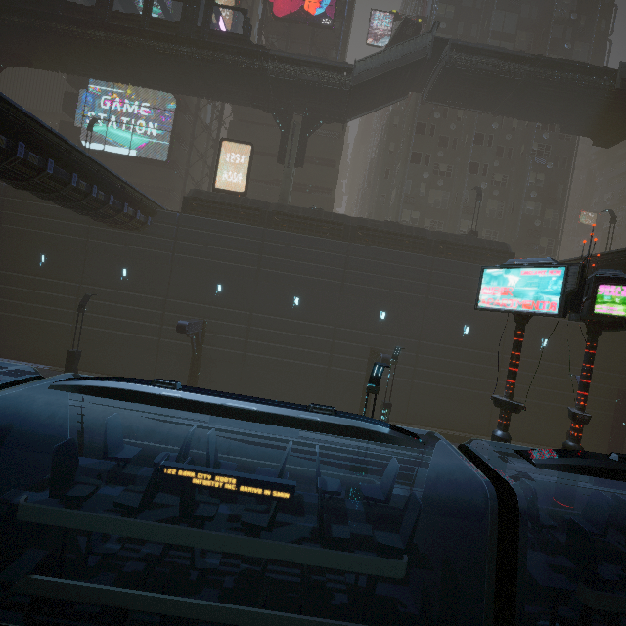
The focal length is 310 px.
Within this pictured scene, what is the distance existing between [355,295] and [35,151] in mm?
17730

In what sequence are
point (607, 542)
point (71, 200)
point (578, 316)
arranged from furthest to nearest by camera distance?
point (71, 200), point (578, 316), point (607, 542)

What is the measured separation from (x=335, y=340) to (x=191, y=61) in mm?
22865

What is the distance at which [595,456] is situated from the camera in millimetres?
5602

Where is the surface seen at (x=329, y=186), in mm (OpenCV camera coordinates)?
(1729, -13570, 33531)

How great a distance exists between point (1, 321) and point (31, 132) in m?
16.4

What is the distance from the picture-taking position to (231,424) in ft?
21.6

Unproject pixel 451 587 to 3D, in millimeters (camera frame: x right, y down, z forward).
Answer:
(2302, 4564, 5207)

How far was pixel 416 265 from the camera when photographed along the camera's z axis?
22.0 meters

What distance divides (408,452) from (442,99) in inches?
1099

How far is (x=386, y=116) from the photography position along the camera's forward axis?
162ft

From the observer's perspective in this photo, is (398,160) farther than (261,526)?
Yes

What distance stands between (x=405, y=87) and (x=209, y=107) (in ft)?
95.6

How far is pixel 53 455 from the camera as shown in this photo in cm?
469

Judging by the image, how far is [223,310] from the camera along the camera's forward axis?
21.8 metres

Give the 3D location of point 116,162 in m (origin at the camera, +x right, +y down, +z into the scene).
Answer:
(-20.11, -15.39, 32.09)

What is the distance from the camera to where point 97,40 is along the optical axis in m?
22.5

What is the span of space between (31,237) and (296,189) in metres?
22.9

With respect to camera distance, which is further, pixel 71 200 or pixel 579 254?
pixel 579 254

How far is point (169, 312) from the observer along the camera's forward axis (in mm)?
21953

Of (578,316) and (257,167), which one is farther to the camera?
(257,167)

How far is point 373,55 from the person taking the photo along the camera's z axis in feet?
74.6

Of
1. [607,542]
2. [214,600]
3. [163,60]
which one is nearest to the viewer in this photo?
[214,600]
